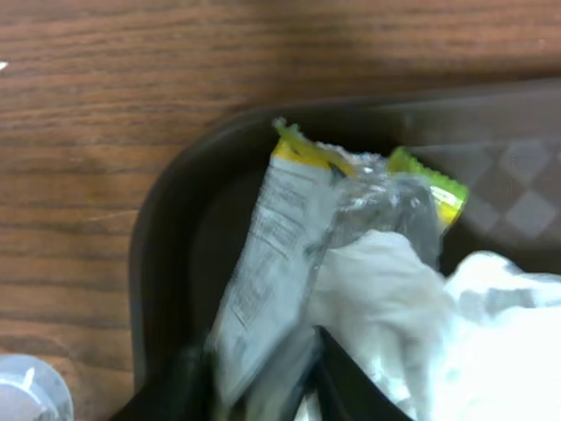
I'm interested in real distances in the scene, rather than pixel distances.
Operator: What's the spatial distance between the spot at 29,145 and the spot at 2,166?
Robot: 1.3 cm.
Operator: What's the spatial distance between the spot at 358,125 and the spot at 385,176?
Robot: 2.0 cm.
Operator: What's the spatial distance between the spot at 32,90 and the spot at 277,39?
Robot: 9.2 cm.
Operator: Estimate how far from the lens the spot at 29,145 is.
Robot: 13.3 cm.
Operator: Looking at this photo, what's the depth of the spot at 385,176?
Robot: 11.3 cm.
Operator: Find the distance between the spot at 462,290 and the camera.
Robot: 11.4 cm.
